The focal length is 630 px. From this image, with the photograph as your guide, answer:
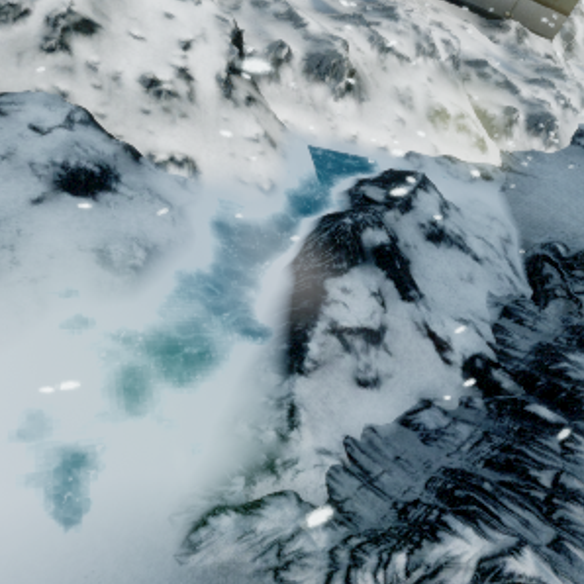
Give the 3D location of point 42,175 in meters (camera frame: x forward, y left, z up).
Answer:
(5.64, 2.09, 1.04)

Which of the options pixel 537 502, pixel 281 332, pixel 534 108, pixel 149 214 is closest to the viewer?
pixel 537 502

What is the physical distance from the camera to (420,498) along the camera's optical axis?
4.44 m

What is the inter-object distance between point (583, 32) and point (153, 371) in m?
17.6

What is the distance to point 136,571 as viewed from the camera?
3.97 m

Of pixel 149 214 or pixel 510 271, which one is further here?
pixel 510 271

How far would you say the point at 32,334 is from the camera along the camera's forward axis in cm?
491

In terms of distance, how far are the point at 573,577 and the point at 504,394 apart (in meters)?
1.94

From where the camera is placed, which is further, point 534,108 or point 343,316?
point 534,108

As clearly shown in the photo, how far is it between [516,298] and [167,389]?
167 inches

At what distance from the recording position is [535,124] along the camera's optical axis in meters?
11.0

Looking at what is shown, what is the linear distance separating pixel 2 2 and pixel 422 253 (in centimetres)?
511

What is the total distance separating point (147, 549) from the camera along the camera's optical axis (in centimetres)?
408

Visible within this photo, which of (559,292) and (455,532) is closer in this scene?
(455,532)

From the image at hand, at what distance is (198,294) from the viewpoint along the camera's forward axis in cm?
591

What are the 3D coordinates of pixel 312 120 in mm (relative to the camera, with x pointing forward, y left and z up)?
(8518, -297, 2405)

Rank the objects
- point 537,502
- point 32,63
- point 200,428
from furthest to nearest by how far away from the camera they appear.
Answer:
point 32,63 → point 200,428 → point 537,502

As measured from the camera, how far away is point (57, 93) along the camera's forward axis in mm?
6399

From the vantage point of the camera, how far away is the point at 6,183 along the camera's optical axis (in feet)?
18.0

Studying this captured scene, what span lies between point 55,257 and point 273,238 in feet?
7.65

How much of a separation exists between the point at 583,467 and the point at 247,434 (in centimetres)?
247

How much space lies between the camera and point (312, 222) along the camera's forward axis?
7.01 meters

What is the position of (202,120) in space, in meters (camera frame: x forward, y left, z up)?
(7.12, 0.99, 1.97)
